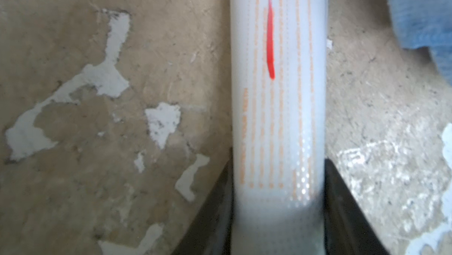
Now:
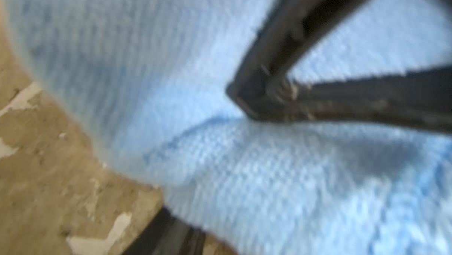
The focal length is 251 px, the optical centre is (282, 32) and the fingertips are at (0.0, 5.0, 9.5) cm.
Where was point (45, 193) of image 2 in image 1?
[81, 192]
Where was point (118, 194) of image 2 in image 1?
[152, 202]
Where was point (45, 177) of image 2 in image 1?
[81, 175]
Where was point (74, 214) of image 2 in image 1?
[107, 217]
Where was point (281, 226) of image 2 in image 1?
out of view
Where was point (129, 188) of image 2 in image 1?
[163, 198]
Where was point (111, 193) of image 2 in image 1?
[145, 200]
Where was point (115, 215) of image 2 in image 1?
[147, 224]
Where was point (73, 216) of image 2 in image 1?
[106, 219]
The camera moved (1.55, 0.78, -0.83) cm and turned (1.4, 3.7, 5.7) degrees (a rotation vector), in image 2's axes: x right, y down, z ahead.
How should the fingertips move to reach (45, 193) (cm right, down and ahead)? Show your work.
Match in image 1: (81, 192)
Lens distortion: small
Without the rotation = (81, 192) rotated by (-1.4, -3.7, -5.7) degrees = (68, 232)
Shift in y = 232 − 193 = 39 px
Pixels from centre = 232 − 32 = 200 px
Depth = (focal length × move down − pixels from centre × move ahead) / shift = (251 × 0.78 − 200 × (-0.83)) / 39 = (195.78 − (-166)) / 39 = 361.78 / 39 = 9.3 cm
Right of the camera ≈ -8.8 cm
Down from the camera ≈ 5.6 cm
From the fingertips = (right, down, depth) − fingertips = (-8.8, 5.6, 9.3) − (0.0, 5.0, 9.5) = (-8.8, 0.6, -0.2) cm
Between the fingers? no
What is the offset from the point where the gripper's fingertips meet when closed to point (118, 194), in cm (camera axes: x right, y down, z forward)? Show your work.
Match in image 1: (152, 202)
Lens distortion: small
Without the rotation = (152, 202) rotated by (-1.4, -3.7, -5.7) degrees = (147, 231)
Shift in y = 231 − 194 = 37 px
Pixels from centre = 231 − 32 = 199 px
Depth = (focal length × move down − pixels from centre × move ahead) / shift = (251 × 0.78 − 199 × (-0.83)) / 37 = (195.78 − (-165.17)) / 37 = 360.95 / 37 = 9.8 cm
Right of the camera ≈ -6.4 cm
Down from the camera ≈ 5.9 cm
From the fingertips = (right, down, depth) − fingertips = (-6.4, 5.9, 9.8) − (0.0, 5.0, 9.5) = (-6.4, 0.9, 0.3) cm
Between the fingers? no
